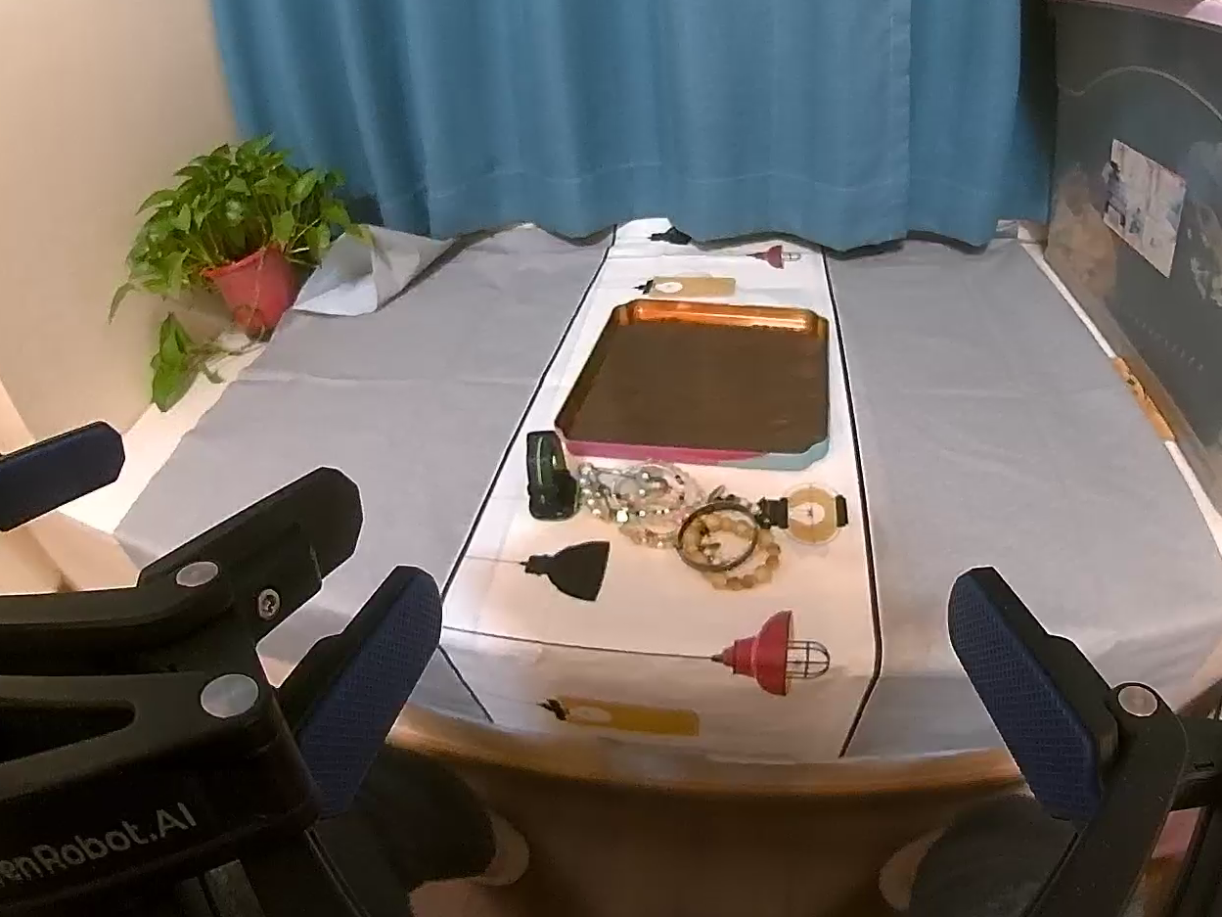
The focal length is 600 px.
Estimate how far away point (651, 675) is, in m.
0.386
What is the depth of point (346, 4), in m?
0.646
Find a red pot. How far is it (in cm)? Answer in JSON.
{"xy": [257, 289], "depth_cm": 71.4}
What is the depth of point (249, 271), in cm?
69.2
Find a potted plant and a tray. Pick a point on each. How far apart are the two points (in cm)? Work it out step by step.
Potted plant: pixel (241, 222), depth: about 67.0 cm
Tray: pixel (681, 381), depth: about 62.6 cm
Gap across the image: about 68.4 cm
Depth gap = 67.0 - 62.6 = 4.4 cm
Total distance = sqrt(gap across the image^2 + depth gap^2) = sqrt(68.4^2 + 4.4^2) = 68.5 cm
